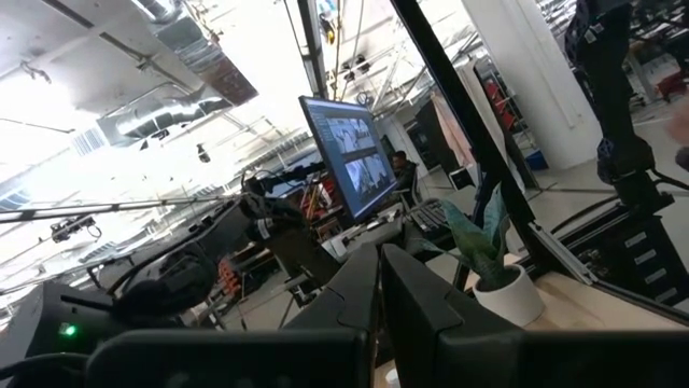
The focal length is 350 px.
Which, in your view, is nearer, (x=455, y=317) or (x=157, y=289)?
(x=455, y=317)

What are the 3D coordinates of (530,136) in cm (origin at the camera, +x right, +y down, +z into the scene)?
(206.0, -67.9, 391.5)

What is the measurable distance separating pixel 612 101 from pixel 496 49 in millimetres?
3646

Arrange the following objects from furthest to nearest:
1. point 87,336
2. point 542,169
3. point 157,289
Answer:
point 542,169 → point 157,289 → point 87,336

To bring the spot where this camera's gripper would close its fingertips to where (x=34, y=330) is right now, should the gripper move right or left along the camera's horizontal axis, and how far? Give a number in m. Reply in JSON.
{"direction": "left", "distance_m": 0.210}

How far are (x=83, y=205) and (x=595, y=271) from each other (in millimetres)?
4245

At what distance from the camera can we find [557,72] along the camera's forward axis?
11.585 feet

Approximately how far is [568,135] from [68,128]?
463.6cm

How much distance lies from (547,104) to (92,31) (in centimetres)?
405.2

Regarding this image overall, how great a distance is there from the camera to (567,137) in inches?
144.83

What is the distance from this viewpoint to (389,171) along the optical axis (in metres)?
1.310

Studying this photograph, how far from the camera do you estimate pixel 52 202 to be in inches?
130.06

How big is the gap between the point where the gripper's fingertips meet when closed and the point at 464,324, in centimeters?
5.2

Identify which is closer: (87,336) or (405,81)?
(87,336)

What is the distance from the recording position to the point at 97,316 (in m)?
0.263

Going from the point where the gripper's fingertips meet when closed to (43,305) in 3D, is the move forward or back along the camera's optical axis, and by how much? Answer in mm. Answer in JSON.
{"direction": "forward", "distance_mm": 124}

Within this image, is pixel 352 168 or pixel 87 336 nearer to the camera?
pixel 87 336

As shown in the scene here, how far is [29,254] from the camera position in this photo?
149.55 inches

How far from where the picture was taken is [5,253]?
12.267ft

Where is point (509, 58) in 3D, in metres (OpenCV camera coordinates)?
(1.751, -1.488, 3.740)

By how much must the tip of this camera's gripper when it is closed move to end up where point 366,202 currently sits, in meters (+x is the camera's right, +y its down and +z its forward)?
(0.045, -0.003, 0.914)

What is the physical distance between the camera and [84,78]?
243.9 centimetres

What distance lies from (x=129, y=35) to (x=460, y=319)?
3.009 meters

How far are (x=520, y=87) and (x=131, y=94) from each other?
12.340ft

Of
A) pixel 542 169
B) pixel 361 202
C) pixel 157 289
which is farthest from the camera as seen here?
pixel 542 169

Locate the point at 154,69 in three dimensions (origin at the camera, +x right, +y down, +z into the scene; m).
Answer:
(-1.493, -0.980, 2.667)

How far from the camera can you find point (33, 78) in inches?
88.14
